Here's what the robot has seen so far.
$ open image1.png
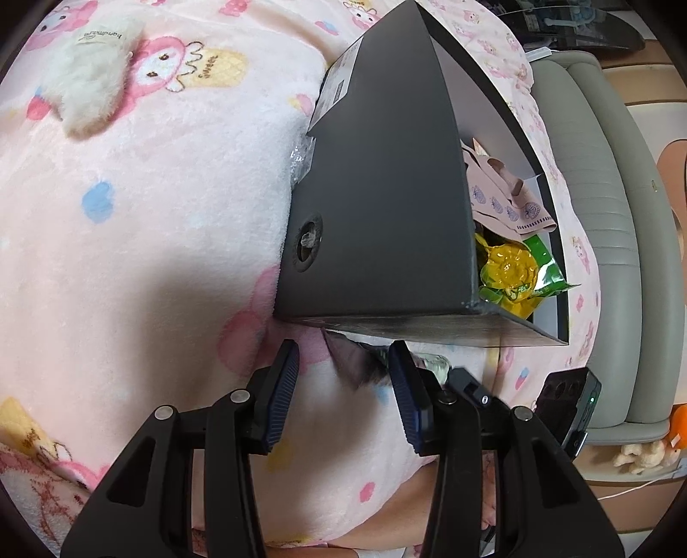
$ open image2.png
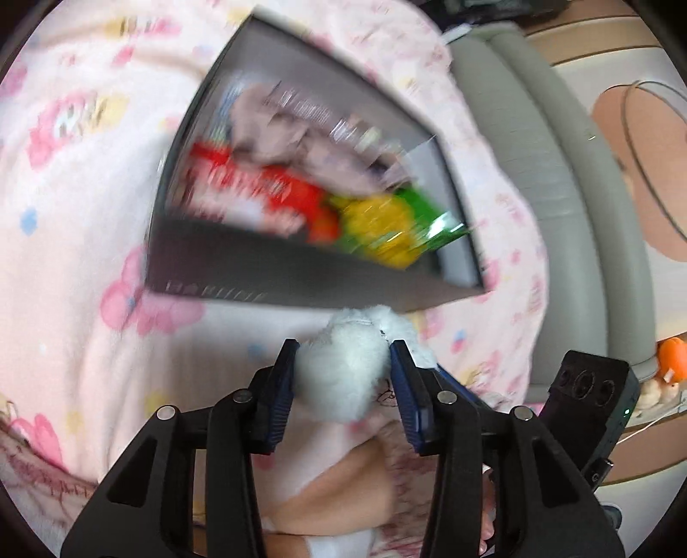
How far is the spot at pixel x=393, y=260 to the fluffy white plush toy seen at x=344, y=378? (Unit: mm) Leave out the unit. 130
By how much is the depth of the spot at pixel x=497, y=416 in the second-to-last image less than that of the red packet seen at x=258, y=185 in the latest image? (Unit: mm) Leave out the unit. 109
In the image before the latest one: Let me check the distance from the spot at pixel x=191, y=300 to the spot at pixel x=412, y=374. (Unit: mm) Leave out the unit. 111
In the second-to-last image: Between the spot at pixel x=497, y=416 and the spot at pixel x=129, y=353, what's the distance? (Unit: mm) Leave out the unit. 163
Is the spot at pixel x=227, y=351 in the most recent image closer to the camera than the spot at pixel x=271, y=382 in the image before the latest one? No
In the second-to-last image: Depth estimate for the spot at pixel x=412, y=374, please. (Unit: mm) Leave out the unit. 89
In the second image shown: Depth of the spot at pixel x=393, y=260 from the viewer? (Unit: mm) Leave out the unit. 210
